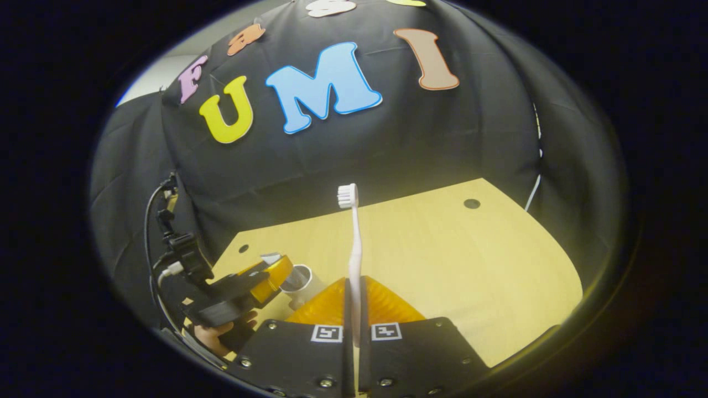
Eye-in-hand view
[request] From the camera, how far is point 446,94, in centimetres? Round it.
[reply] 41 centimetres, roughly.
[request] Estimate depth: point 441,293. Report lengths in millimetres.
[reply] I'd estimate 246 millimetres.
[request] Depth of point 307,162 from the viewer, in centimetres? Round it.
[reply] Maybe 63 centimetres.
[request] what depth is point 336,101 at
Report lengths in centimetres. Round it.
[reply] 48 centimetres.
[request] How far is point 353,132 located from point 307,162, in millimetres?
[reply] About 213 millimetres apart.
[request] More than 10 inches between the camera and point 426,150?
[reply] yes
